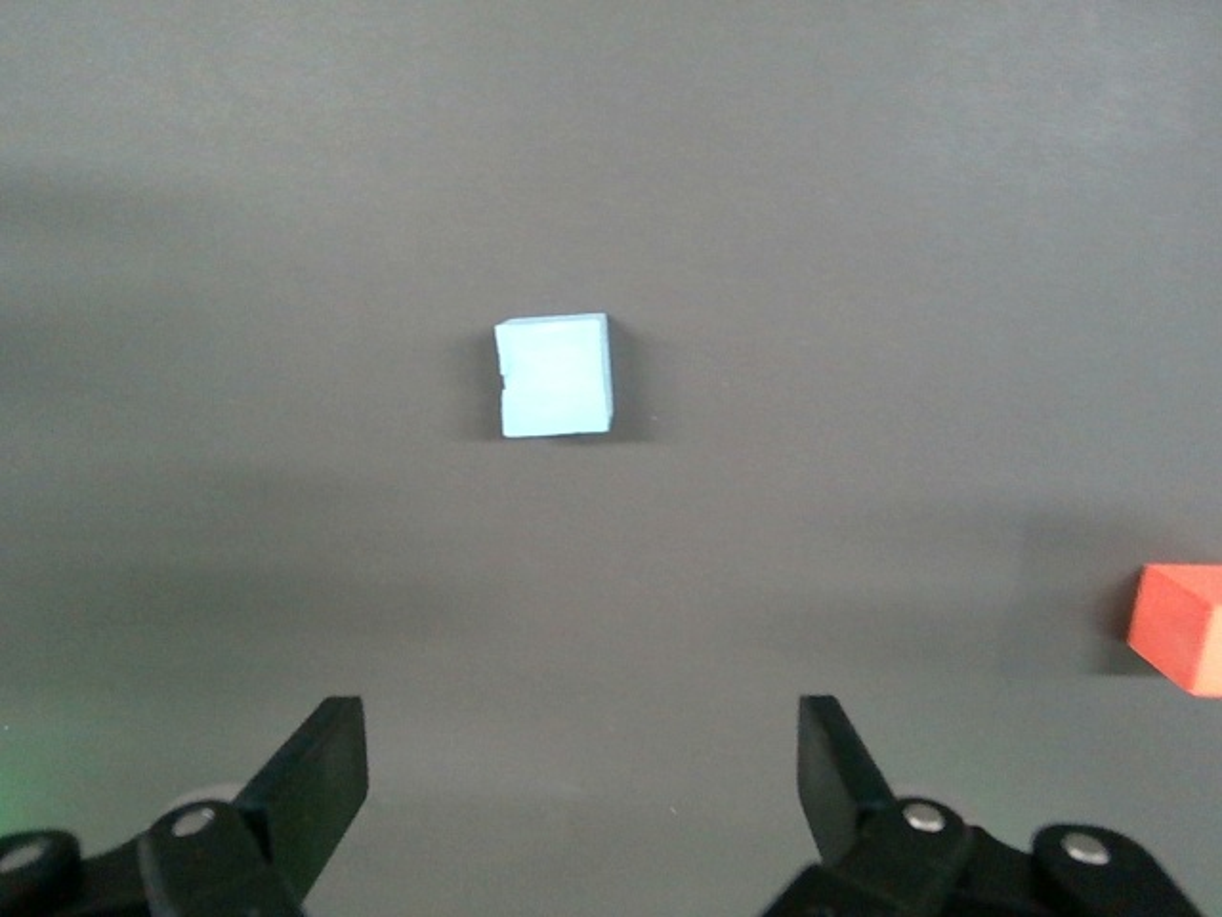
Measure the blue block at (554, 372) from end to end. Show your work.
Actual size ≈ 6.5 cm
Opposite edges: (550, 315), (559, 435)
Apparent size = √((559 - 550)² + (435 - 315)²) = 120 px
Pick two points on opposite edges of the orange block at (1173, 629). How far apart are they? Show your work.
Actual size ≈ 7.6 cm
Opposite edges: (1173, 564), (1173, 682)
Apparent size = 682 - 564 = 118 px
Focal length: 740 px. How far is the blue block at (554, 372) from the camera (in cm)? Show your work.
Distance from the camera = focal length · actual size / apparent size = 740 · 6.5 / 120 = 40.1 cm
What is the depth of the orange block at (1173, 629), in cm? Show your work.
Distance from the camera = focal length · actual size / apparent size = 740 · 7.6 / 118 = 47.7 cm
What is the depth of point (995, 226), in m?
0.436
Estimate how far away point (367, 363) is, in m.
0.454
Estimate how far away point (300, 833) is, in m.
0.123
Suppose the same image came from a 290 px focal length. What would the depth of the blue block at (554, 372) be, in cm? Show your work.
Distance from the camera = focal length · actual size / apparent size = 290 · 6.5 / 120 = 15.7 cm
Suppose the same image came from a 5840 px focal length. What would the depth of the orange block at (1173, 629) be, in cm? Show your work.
Distance from the camera = focal length · actual size / apparent size = 5840 · 7.6 / 118 = 376.1 cm
